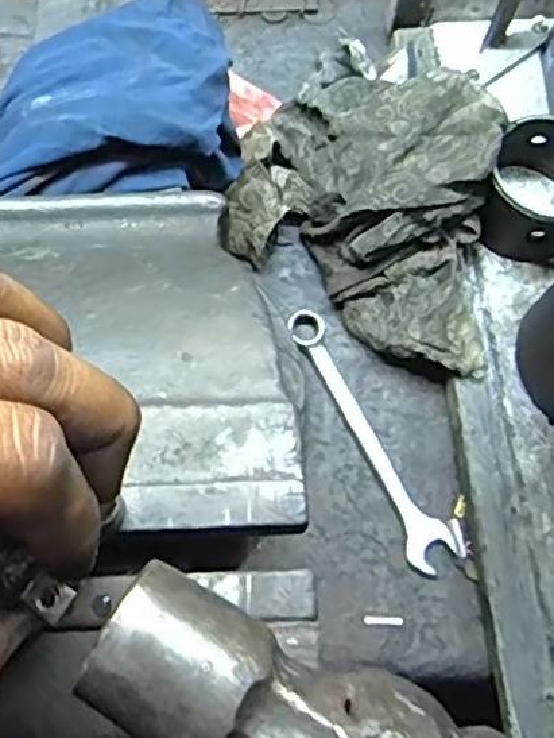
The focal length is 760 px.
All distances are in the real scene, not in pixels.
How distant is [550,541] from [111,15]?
0.456 m

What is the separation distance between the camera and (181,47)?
46.7cm

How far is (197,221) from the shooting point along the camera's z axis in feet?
1.322

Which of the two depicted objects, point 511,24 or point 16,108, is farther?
point 511,24

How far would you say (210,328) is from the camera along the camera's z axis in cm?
31.3

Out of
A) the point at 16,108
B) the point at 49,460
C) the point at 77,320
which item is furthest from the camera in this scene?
the point at 16,108

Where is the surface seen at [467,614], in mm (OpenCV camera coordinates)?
(125, 160, 539)

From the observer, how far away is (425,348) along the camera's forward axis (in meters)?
0.544

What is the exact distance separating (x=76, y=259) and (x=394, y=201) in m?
0.245

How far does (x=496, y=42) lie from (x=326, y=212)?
235mm

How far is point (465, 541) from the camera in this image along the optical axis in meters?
0.553

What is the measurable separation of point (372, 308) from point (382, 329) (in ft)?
0.059

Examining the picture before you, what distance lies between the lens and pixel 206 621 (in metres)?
0.163

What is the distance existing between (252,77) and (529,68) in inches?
9.66

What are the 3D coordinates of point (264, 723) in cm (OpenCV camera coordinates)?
(-0.3, 6.8, 15.9)

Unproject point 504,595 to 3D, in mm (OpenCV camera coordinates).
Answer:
(146, 143, 523)

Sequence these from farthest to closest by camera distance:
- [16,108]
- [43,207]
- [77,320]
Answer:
[16,108]
[43,207]
[77,320]

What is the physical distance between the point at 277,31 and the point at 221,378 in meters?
0.501

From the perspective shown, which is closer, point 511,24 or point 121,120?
point 121,120

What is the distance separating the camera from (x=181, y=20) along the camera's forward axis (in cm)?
48.0

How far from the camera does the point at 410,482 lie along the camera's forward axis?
1.849ft

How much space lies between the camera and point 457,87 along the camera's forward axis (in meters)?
0.513

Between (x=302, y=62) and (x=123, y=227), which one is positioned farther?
(x=302, y=62)
